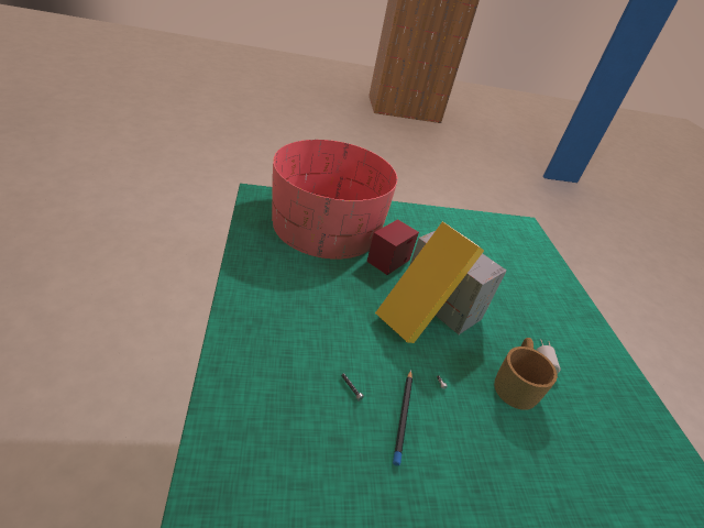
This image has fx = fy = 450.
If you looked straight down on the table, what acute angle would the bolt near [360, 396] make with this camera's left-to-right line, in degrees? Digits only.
55
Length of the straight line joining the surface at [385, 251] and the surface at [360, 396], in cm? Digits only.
29.3
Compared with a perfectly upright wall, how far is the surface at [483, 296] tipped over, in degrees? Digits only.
0
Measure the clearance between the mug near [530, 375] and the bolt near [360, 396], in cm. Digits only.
20.3
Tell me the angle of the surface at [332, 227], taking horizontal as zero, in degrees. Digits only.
87
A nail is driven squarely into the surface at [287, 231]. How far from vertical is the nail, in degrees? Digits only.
85
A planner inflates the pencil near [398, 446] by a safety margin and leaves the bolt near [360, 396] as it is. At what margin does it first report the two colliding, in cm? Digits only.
5.3
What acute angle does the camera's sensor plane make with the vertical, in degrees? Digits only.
38
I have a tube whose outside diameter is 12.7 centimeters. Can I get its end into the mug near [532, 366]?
No.
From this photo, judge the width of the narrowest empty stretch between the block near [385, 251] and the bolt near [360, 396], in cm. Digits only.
25.1
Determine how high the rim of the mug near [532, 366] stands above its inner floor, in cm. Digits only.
5.3
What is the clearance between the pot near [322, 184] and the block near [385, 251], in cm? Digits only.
1.3
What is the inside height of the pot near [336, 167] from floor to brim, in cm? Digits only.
13.0
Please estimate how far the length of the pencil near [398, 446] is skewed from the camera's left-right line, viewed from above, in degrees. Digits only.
77
